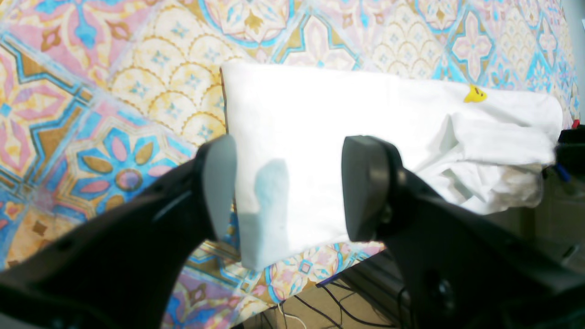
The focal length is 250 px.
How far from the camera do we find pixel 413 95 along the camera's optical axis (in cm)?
29.5

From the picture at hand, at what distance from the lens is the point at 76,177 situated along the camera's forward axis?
0.565 ft

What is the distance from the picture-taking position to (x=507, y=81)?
386mm

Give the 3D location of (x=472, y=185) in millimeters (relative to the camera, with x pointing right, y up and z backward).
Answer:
(227, -24, -320)

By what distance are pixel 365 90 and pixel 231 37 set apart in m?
0.144

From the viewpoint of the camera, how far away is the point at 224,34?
0.676 feet

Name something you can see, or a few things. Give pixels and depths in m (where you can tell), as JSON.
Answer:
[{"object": "floor", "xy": [334, 304]}, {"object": "T-shirt", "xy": [329, 129], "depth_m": 0.252}]

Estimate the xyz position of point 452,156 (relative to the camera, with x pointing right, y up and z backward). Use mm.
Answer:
(193, 14, -309)

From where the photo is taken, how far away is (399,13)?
0.284 metres

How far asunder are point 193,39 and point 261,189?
0.447ft

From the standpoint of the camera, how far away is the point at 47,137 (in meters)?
0.164

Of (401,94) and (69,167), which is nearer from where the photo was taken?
(69,167)

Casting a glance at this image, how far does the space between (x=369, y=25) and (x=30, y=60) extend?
0.940 feet

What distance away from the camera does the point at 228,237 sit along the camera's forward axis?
221mm

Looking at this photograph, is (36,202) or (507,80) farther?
(507,80)

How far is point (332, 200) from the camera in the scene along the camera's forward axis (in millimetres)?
263

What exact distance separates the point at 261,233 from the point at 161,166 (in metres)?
0.104

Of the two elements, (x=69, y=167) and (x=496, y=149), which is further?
(x=496, y=149)
